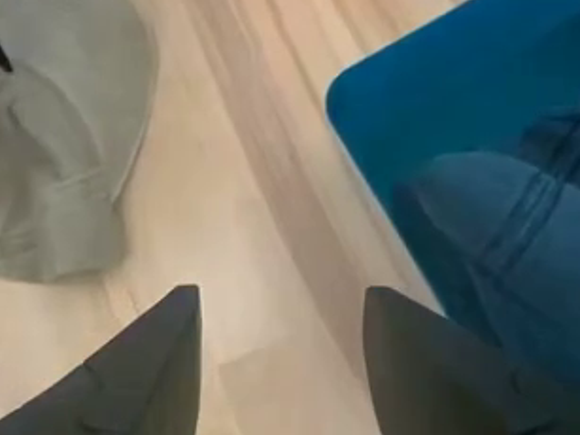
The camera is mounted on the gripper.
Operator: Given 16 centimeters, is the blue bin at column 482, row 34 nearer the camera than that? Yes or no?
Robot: no
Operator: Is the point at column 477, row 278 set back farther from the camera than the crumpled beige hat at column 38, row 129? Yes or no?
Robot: no
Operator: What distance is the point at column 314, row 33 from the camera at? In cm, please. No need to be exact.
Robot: From the viewpoint of this photo, the point at column 314, row 33 is 37 centimeters away.
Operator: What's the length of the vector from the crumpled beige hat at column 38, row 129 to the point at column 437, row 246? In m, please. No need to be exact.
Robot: Taking depth into account, the crumpled beige hat at column 38, row 129 and the point at column 437, row 246 are 0.22 meters apart.
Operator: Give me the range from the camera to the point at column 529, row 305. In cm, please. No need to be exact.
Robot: Measured from the camera, the point at column 529, row 305 is 24 centimeters away.
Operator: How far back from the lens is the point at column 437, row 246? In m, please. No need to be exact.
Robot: From the lens, the point at column 437, row 246 is about 0.27 meters away.
